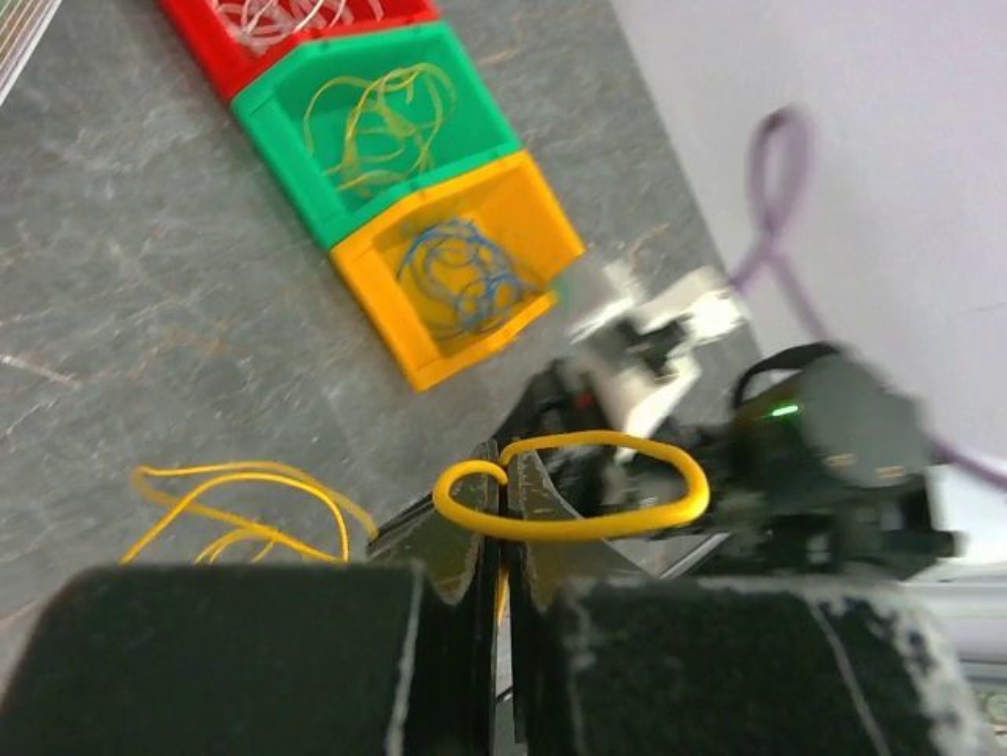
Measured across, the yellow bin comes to 122 millimetres.
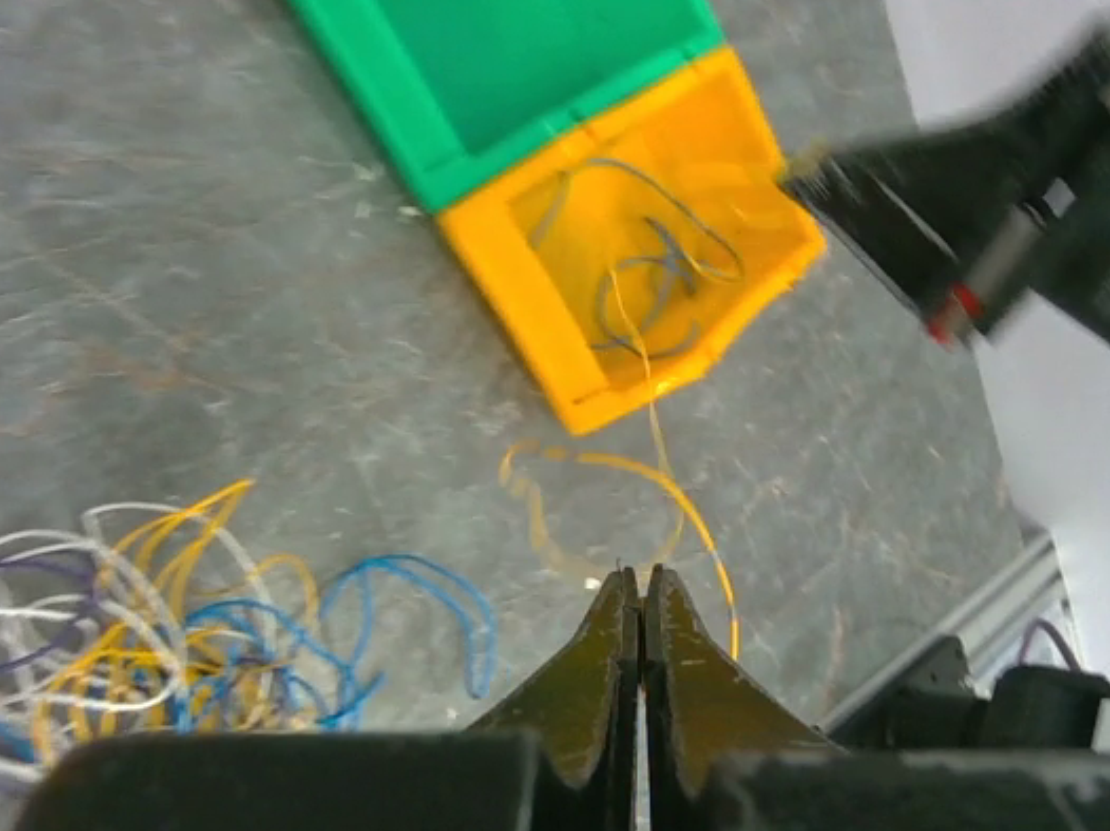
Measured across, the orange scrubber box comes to 118 millimetres.
